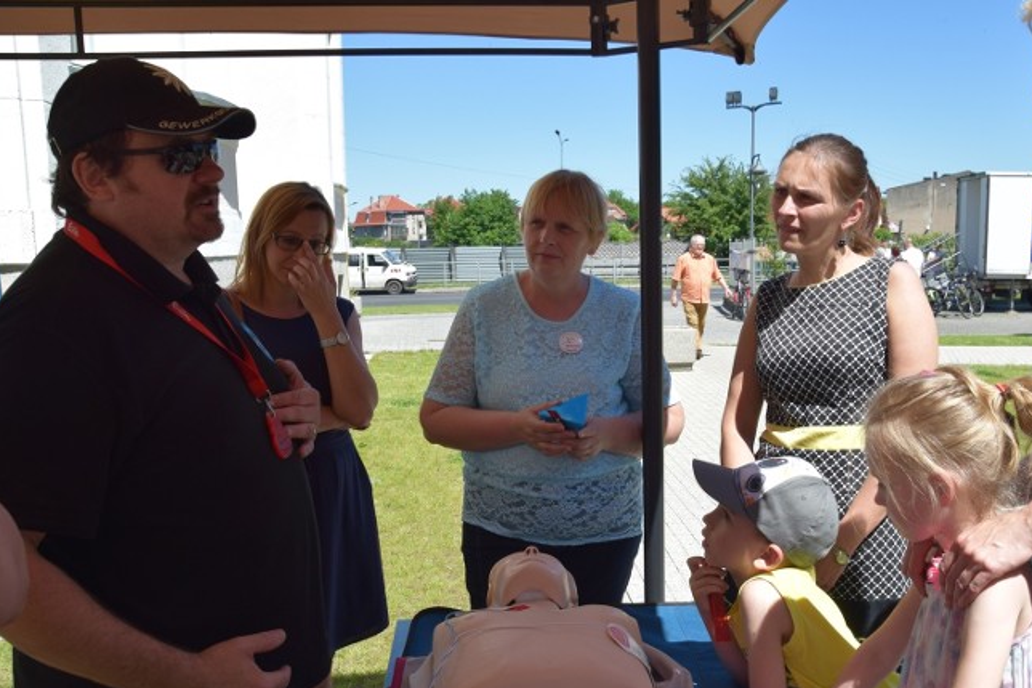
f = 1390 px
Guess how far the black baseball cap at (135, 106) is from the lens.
184 cm
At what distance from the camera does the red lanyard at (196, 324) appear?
183 cm
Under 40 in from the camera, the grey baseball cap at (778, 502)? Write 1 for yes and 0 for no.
0
